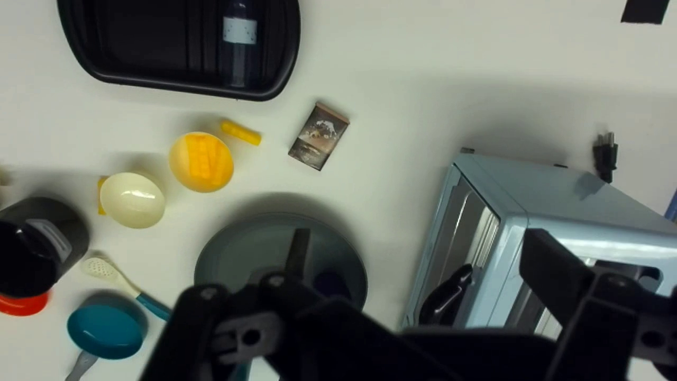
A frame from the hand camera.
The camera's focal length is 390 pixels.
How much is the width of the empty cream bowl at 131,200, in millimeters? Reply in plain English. Something like 84 millimetres.
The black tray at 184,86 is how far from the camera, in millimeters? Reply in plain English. Maybe 451 millimetres.
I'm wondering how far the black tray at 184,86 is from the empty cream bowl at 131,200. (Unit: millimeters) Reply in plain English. About 182 millimetres apart.
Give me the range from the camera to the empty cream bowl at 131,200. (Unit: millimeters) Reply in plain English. 523 millimetres from the camera.
